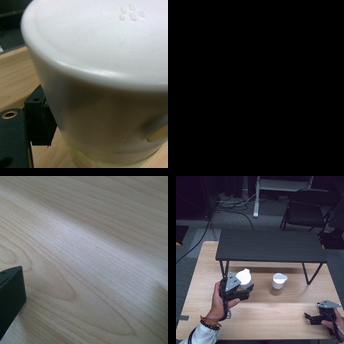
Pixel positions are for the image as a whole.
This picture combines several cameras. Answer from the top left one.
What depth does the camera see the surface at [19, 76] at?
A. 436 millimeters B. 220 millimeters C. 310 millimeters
C.
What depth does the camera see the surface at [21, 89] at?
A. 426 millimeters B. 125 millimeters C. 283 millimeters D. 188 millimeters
C.
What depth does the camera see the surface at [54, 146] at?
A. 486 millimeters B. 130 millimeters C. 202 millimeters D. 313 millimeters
C.
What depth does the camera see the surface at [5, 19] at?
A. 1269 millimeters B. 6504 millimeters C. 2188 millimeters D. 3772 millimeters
C.
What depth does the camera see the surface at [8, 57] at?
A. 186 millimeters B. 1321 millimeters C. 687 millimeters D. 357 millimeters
D.
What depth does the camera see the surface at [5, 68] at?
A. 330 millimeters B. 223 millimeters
A.
